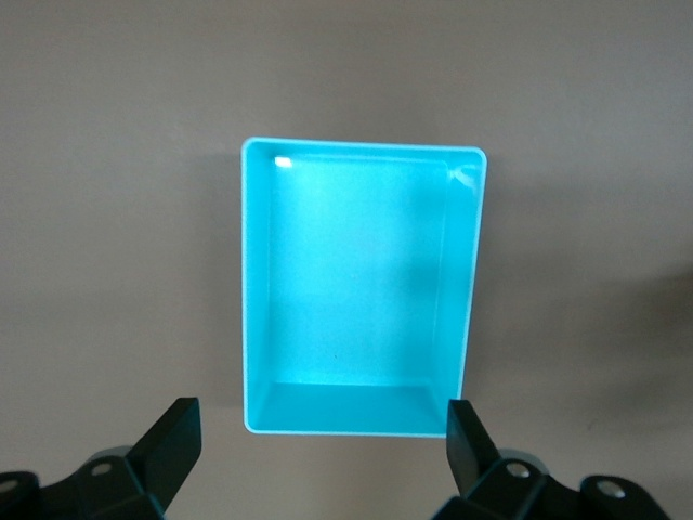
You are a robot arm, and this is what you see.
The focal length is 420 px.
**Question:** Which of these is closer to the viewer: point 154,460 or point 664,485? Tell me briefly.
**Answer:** Looks like point 154,460.

